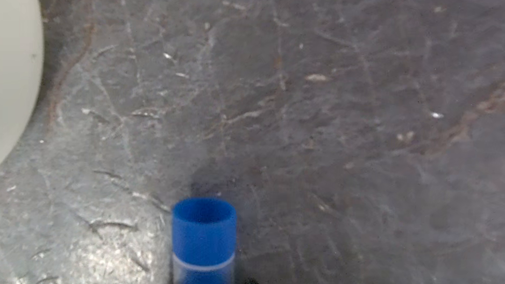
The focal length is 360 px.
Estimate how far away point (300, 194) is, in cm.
9.3
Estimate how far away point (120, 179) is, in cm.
10.0
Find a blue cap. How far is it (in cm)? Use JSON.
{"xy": [204, 216], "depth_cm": 9.4}
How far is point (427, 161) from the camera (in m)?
0.09
